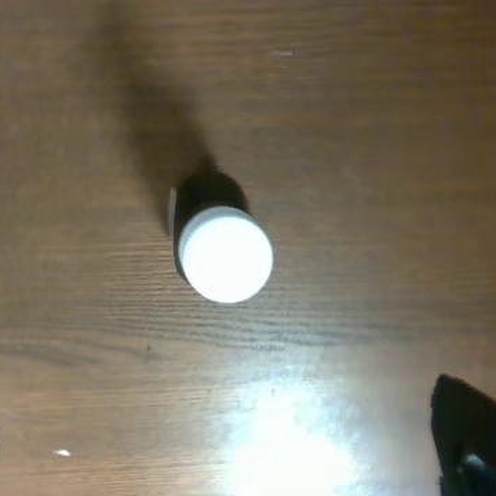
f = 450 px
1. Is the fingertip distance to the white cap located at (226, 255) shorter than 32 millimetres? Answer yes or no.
no
